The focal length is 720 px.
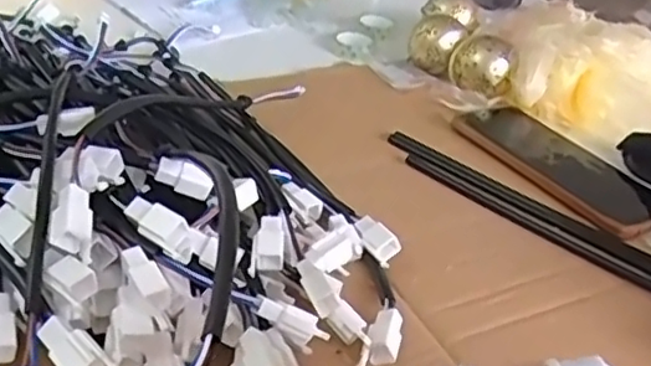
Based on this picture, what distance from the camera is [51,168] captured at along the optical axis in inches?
13.92

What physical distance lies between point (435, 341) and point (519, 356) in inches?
1.93

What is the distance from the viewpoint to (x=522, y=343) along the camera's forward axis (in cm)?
40.9

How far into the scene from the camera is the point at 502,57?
641 millimetres

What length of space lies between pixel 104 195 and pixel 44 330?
77mm

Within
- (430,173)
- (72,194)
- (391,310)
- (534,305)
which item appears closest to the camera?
(72,194)

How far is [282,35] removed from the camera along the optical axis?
76.4cm

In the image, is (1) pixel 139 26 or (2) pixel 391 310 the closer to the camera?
(2) pixel 391 310

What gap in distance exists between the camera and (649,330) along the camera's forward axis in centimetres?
42.3

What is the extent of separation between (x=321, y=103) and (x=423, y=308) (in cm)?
23.2

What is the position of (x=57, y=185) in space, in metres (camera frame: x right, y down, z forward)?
(-0.131, 0.001, 0.351)

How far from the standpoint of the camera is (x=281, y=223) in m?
0.395

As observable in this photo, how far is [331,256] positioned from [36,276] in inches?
6.47

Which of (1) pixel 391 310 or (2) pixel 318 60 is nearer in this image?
(1) pixel 391 310

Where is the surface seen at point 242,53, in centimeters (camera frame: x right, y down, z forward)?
(-8.5, -13.3, 74.3)

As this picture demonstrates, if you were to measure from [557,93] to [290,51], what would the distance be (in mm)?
275

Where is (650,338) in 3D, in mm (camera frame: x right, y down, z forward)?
(185, 88, 418)

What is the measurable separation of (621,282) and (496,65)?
253 millimetres

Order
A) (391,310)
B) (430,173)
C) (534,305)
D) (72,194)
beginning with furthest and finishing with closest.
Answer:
(430,173) → (534,305) → (391,310) → (72,194)

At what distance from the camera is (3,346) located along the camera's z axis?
30.6 cm

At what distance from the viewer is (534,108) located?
0.632 m

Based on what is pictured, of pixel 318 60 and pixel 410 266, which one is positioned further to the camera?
pixel 318 60

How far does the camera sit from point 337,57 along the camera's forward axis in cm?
71.2
